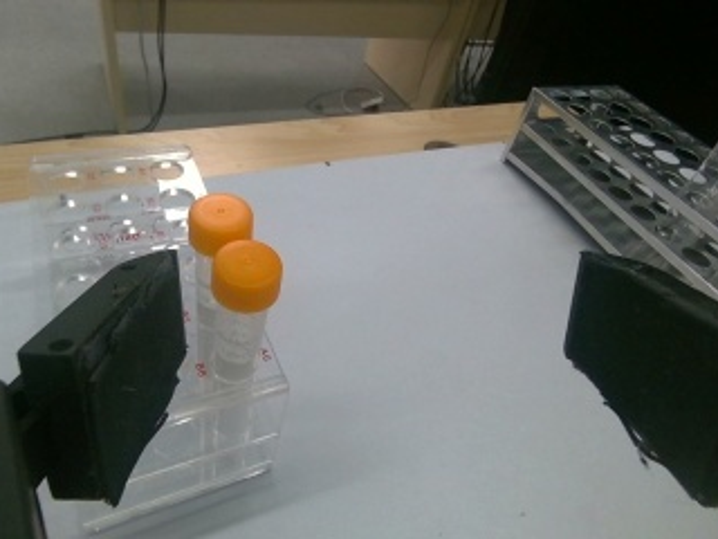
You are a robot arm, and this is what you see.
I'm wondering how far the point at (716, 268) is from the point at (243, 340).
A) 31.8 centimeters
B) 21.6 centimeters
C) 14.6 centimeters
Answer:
A) 31.8 centimeters
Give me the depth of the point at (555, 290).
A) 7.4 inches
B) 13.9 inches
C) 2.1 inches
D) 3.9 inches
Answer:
B) 13.9 inches
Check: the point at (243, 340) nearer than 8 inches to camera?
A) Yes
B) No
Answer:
A) Yes
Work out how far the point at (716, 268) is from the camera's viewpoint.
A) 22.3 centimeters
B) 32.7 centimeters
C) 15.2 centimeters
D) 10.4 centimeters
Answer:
B) 32.7 centimeters
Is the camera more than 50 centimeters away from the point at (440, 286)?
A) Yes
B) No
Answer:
B) No
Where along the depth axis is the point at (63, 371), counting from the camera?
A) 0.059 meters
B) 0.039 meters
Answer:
A) 0.059 meters
